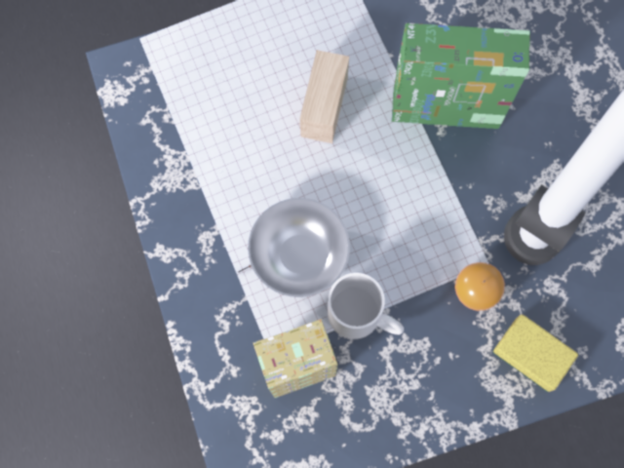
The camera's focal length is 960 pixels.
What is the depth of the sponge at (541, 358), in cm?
129.8
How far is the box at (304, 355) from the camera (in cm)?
121.0
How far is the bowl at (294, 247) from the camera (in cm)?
136.9
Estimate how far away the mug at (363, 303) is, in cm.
135.3
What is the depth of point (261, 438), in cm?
133.6
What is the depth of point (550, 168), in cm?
142.7
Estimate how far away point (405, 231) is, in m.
1.405
